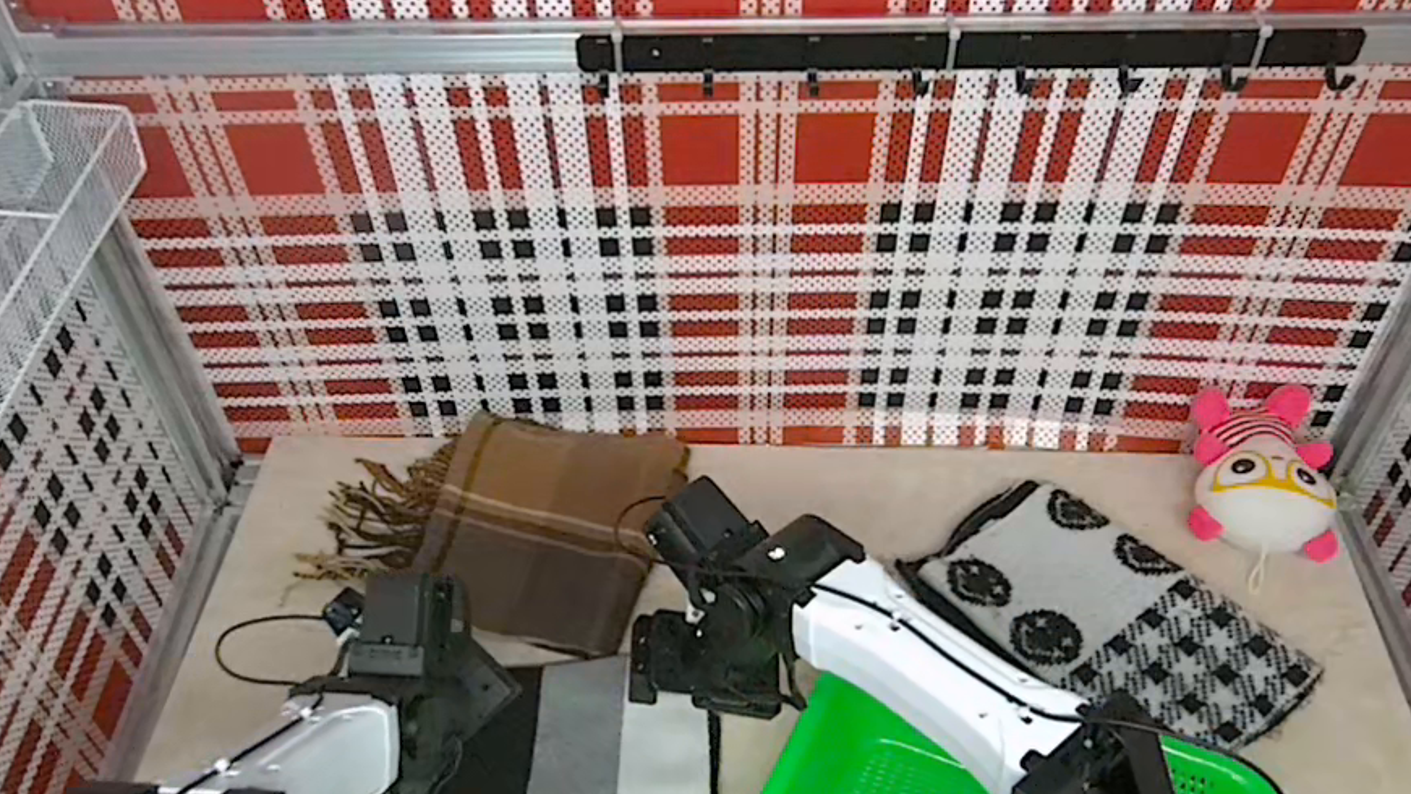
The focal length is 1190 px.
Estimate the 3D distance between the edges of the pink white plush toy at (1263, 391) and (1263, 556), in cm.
19.4
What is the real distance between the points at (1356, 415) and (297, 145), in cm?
103.8
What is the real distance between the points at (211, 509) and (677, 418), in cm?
50.5
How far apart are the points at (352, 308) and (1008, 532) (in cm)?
66.7
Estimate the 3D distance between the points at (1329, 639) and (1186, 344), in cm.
31.9
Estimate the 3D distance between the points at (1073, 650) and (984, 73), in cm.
48.6
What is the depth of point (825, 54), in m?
0.896
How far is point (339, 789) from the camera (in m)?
0.634
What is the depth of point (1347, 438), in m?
1.228
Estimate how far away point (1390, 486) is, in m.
1.204
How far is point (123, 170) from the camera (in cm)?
91.7
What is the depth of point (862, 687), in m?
0.713
